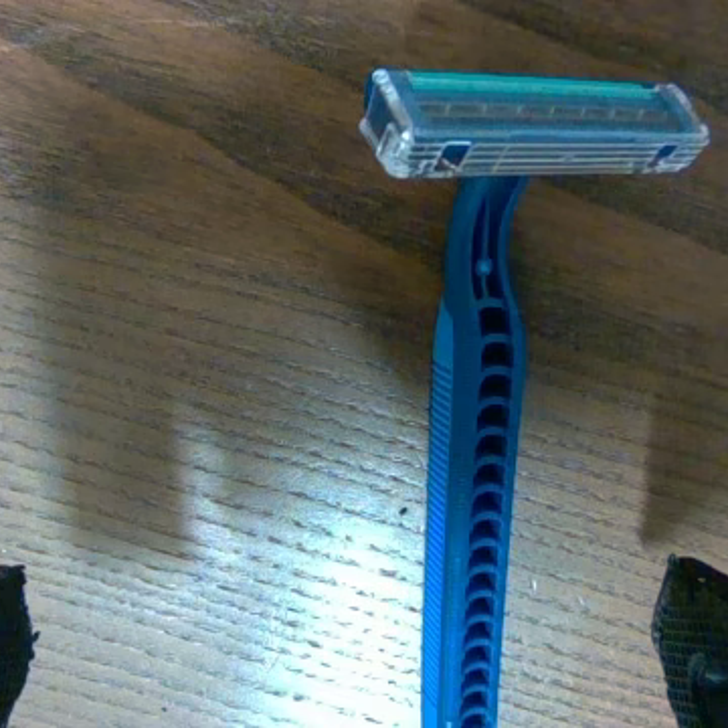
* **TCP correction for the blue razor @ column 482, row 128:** right by 2 centimetres and up by 6 centimetres
